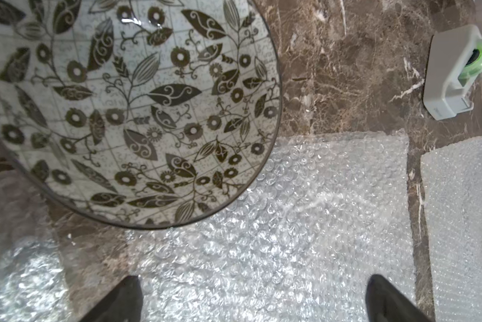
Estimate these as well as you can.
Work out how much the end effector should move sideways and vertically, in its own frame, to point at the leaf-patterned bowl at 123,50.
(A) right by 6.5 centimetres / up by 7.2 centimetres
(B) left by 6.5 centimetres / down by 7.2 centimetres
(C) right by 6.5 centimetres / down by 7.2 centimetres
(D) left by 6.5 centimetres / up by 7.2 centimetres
(D)
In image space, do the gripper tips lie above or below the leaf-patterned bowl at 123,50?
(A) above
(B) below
(B)
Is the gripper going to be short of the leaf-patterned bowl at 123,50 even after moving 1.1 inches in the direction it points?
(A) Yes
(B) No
(A)
